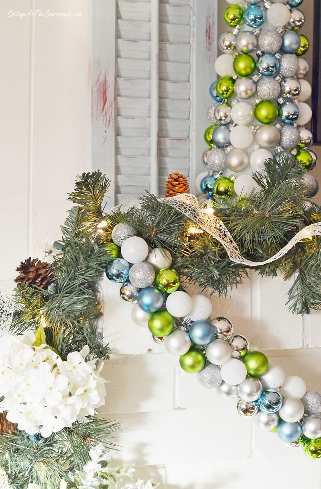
I need to know which of the spot at pixel x=222, y=409 and the spot at pixel x=126, y=131 is farther from the camera.
Answer: the spot at pixel x=126, y=131
How far are the spot at pixel x=273, y=58 and the pine cone at pixel x=35, y=273 from each other?
Answer: Straight line: 57.5 centimeters.
What's the camera's distance to the pine cone at pixel x=35, y=273?
Answer: About 104.1 centimeters from the camera.
How far is the spot at pixel x=185, y=420 from me, looking through this camera?
Answer: I'd estimate 110.4 centimeters.
Work out how far the spot at pixel x=185, y=420 is from the spot at pixel x=222, y=409.
Answer: Straight line: 6.8 centimeters.
Where along the depth axis is the spot at pixel x=273, y=58, counting from the camera?
Answer: Estimated at 120.2 centimeters.
